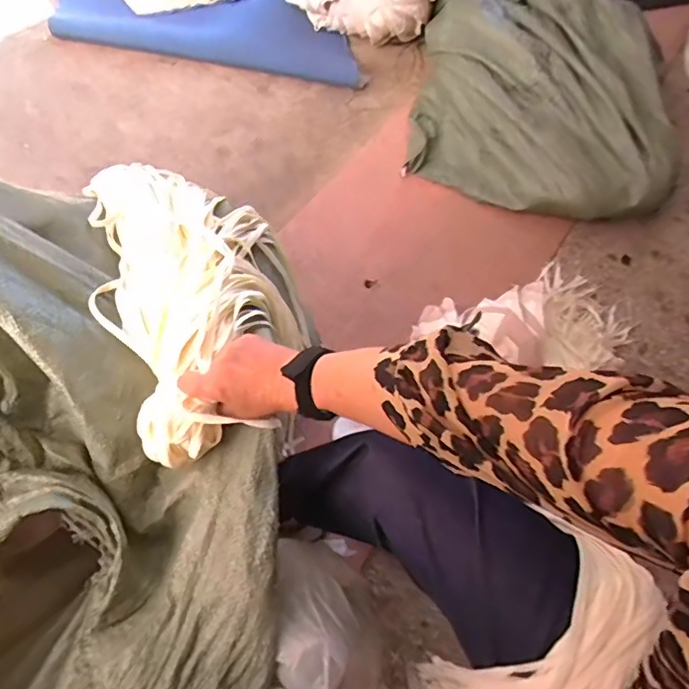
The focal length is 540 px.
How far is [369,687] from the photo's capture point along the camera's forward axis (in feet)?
1.818

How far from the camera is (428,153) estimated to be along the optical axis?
1.247m

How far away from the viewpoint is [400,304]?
44.04 inches

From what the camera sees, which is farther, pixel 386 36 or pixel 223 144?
pixel 386 36

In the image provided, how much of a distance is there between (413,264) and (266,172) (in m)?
0.407

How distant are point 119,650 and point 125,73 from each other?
1.341 m

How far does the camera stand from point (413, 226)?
3.930 ft

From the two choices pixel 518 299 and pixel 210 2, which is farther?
pixel 210 2

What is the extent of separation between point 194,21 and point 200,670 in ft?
5.276

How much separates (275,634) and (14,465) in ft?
1.036

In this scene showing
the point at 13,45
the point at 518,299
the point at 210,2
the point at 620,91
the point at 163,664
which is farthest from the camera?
the point at 210,2

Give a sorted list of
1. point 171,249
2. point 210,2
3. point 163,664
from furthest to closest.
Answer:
point 210,2, point 171,249, point 163,664

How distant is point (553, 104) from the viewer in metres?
1.202

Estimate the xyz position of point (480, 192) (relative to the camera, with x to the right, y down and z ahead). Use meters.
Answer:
(0.324, -0.363, 1.275)

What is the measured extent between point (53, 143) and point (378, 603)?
1.155 meters

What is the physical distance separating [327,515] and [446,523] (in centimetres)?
22.7

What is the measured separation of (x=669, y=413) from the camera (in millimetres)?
251

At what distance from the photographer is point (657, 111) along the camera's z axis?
46.91 inches

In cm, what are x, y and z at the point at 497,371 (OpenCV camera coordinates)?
(9.1, 1.6, 32.4)

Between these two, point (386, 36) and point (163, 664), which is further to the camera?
point (386, 36)

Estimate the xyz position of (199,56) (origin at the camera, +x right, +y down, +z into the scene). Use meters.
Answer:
(-0.414, -0.822, 1.498)

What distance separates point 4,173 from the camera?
46.11 inches

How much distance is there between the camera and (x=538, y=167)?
1.192 meters
